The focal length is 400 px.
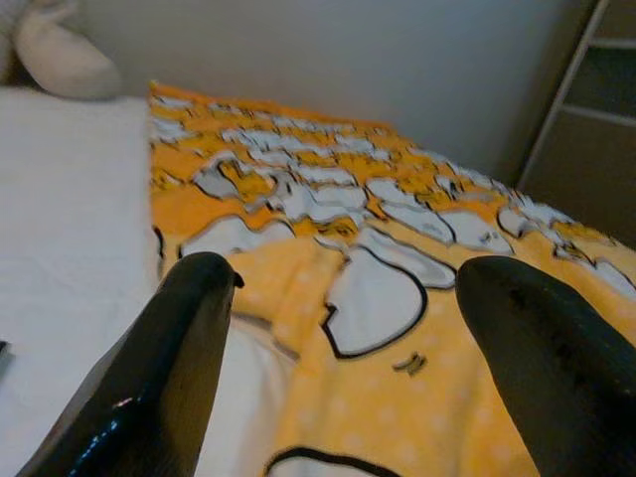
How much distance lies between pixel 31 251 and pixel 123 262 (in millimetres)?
84

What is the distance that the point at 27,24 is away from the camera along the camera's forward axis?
88.5 cm

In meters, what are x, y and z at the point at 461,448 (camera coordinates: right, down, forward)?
(0.083, 0.123, 0.231)

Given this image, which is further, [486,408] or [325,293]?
[325,293]

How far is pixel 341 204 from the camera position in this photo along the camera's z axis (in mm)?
619

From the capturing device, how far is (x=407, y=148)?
106.9cm

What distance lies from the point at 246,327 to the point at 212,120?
72.1 centimetres

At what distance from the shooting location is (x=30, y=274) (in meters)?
0.35

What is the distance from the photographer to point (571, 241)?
633 mm

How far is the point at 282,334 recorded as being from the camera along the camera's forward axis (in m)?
0.32

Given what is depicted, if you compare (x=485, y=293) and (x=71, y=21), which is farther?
(x=71, y=21)

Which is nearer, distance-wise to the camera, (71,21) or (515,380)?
(515,380)

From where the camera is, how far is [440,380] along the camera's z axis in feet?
0.85

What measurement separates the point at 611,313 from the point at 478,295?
1.440 feet

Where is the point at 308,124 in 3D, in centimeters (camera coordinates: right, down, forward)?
(-2.2, -29.8, 109.9)

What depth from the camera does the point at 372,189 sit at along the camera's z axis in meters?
0.71

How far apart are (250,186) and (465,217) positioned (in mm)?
346

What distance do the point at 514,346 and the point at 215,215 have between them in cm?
43.7

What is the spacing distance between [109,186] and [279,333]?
374mm

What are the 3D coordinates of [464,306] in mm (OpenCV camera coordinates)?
(38, 18, 103)

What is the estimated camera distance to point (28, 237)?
1.329ft

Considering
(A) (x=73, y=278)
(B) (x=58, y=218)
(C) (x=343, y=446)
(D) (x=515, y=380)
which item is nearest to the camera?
(D) (x=515, y=380)

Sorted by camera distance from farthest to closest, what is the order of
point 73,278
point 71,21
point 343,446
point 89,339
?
point 71,21 > point 73,278 > point 89,339 > point 343,446
